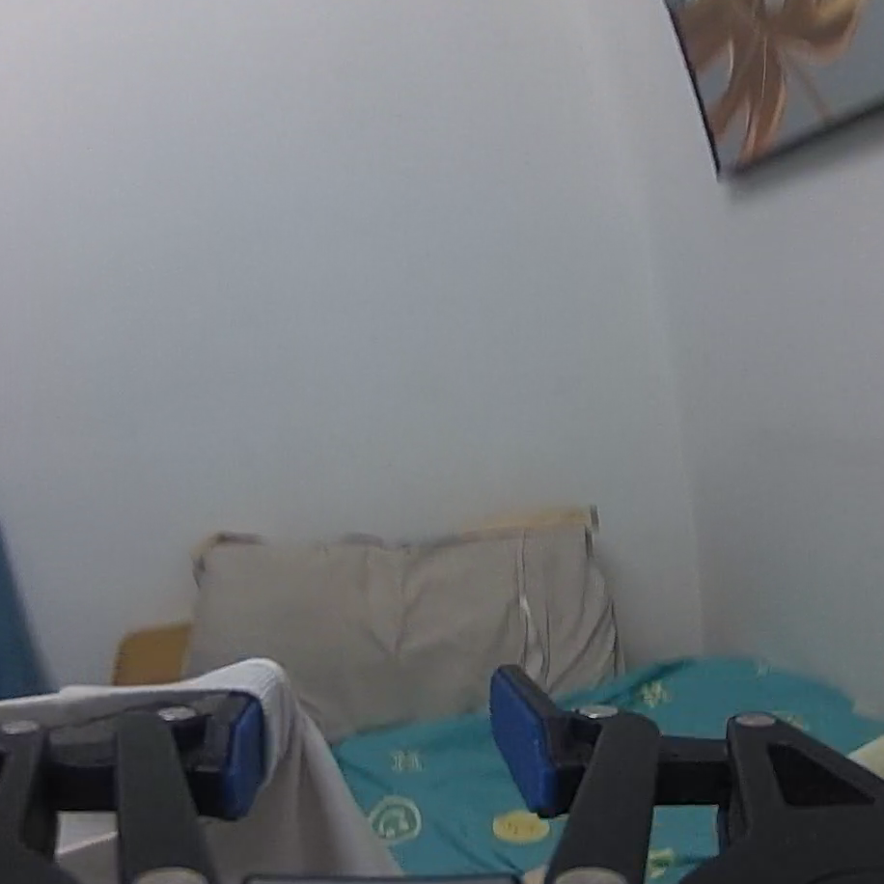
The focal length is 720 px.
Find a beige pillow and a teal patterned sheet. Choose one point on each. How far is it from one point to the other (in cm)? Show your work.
Beige pillow: at (410, 617), depth ≈ 115.2 cm
Teal patterned sheet: at (439, 811), depth ≈ 87.5 cm
Difference in the image plane ≈ 22.0 cm
Depth difference = 115.2 − 87.5 = 27.7 cm
Distance = √(difference in the image plane² + depth difference²) = √(22.0² + 27.7²) = 35.4 cm
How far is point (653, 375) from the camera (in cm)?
133.1
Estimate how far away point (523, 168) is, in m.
1.250
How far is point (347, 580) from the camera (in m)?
1.199
